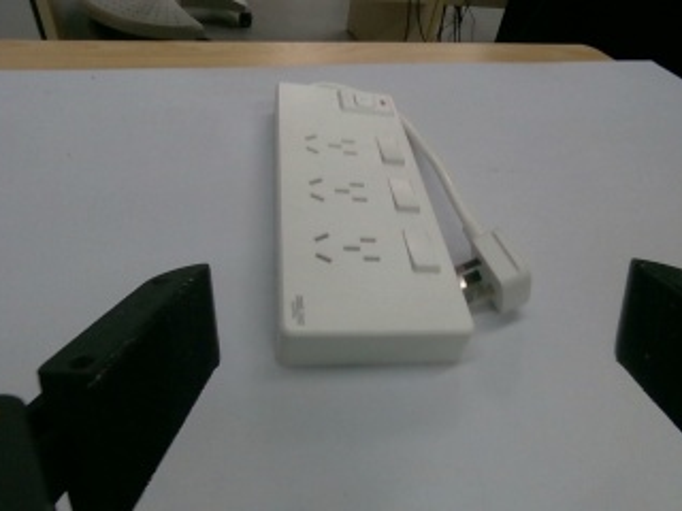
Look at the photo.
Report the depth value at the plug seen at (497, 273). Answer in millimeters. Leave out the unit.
221
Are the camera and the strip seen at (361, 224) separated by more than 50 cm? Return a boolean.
False
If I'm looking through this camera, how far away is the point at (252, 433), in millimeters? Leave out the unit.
182
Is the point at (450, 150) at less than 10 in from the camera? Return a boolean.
False
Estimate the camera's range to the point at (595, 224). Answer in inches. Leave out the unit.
12.5
